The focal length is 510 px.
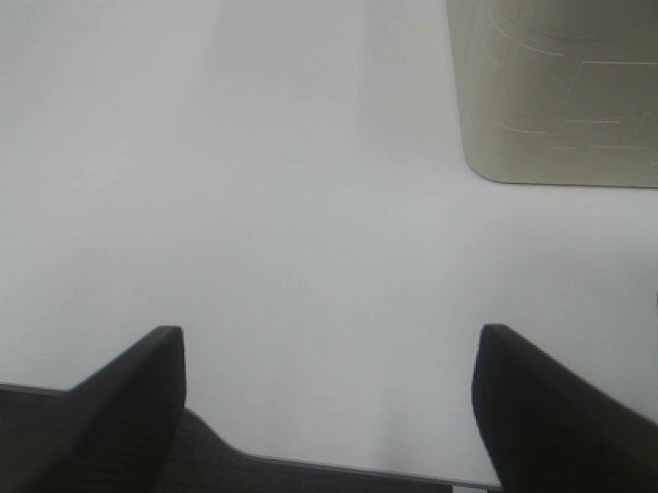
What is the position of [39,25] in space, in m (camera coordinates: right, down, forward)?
(-0.287, -0.202, 0.515)

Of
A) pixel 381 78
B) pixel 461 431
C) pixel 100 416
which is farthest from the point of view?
pixel 381 78

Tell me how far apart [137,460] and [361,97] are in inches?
16.10

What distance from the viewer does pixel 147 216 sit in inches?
15.36

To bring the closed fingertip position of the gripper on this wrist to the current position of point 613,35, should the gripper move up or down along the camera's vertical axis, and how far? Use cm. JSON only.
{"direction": "up", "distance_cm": 13.8}

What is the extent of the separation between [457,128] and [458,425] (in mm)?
246

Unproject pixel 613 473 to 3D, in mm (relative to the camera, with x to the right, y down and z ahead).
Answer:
(37, 32, 68)

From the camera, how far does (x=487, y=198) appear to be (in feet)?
1.320

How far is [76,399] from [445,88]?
17.36 inches

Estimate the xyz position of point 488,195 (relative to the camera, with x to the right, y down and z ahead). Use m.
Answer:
(0.125, -0.026, 0.404)

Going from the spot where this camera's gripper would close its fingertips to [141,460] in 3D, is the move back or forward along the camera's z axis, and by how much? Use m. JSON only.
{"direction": "back", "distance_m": 0.026}

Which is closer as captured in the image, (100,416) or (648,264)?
(100,416)

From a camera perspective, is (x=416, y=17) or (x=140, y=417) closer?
(x=140, y=417)

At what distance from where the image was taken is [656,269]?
0.369m

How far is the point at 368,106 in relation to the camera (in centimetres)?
45.7

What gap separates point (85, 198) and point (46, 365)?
13.1 centimetres

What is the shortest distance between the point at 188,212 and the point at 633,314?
0.323 m

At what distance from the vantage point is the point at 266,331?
1.120 feet

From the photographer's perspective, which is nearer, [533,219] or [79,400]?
[79,400]

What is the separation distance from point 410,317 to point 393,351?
0.089ft

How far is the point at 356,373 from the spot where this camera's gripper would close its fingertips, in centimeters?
21.6

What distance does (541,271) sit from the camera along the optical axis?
36.8 cm

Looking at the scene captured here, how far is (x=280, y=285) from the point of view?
1.181ft

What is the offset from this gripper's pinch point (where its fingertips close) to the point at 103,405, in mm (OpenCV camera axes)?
(-36, -3, -38)

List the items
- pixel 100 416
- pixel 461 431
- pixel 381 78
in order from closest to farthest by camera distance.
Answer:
pixel 100 416
pixel 461 431
pixel 381 78

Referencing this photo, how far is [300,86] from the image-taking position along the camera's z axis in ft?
1.544

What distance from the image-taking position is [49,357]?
0.330m
